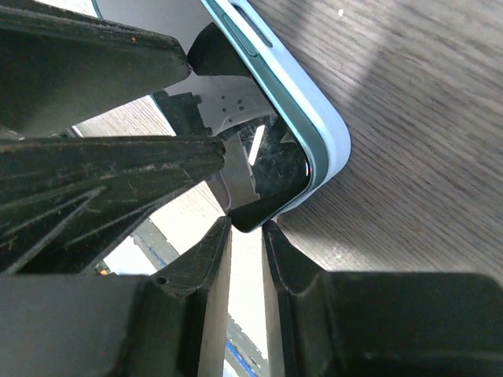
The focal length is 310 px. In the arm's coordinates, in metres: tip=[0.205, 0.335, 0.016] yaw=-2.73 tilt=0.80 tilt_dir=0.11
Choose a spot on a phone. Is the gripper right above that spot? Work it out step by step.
Phone: at (247, 94)
Where the gripper would land: (259, 216)
Gap right in the image: about 0.003 m
Gap up in the image: about 0.067 m
Image right, in the arm's axes = (cos(yaw), sin(yaw)) = (cos(-2.73), sin(-2.73)) = (-0.916, -0.400)
Image up, in the arm's axes = (-sin(yaw), cos(yaw)) = (0.400, -0.916)
Move = gap right * image right + gap up * image up = 0.003 * (-0.916, -0.400) + 0.067 * (0.400, -0.916) = (0.024, -0.063) m
Goal = tip + move = (0.205, 0.335) + (0.024, -0.063) = (0.229, 0.272) m
Length of the move = sqrt(0.024^2 + (-0.063)^2) = 0.067 m
Lined up (within 0.02 m)? 0.067 >= 0.02, so no
